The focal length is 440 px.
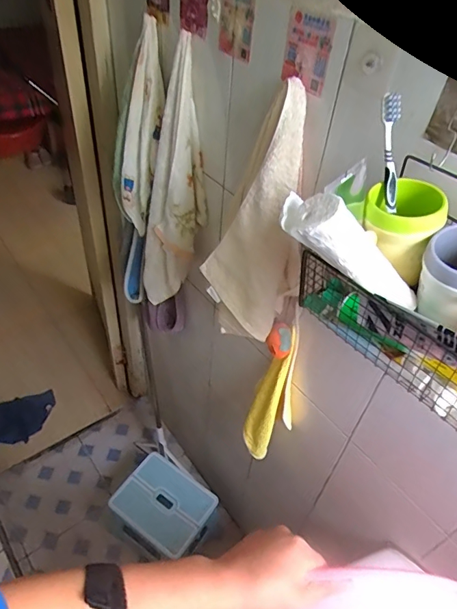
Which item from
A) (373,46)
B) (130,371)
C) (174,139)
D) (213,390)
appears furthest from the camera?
(130,371)

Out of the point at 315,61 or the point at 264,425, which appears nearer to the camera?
the point at 315,61

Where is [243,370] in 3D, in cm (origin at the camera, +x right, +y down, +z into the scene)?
(4.8, 21.6, 143.8)

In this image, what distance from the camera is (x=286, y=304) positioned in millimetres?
774

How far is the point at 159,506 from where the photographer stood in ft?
4.284

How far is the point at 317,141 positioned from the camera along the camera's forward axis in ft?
1.940

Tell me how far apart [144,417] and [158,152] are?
3.726 ft

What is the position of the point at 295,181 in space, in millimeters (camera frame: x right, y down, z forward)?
(93, -170, 608)

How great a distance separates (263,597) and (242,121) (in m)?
0.655

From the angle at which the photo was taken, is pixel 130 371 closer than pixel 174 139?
No

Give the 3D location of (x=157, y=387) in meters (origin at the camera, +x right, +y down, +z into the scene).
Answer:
(-0.256, 0.298, 1.575)

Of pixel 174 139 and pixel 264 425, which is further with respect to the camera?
pixel 264 425

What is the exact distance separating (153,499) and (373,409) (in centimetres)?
85.8

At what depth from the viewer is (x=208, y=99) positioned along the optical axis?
79.5 cm

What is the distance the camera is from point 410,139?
0.474 m

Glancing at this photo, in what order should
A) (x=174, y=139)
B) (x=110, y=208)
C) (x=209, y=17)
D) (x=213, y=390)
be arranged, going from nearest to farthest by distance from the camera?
1. (x=209, y=17)
2. (x=174, y=139)
3. (x=110, y=208)
4. (x=213, y=390)

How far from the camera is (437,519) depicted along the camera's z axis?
69.0cm

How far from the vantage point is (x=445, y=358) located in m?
0.373

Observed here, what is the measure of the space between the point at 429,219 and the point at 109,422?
1468mm

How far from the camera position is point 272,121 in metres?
0.596

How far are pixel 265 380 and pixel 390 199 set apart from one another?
50.5 centimetres

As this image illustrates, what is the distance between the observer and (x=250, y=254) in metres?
0.691

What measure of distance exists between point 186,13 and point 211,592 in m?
0.816
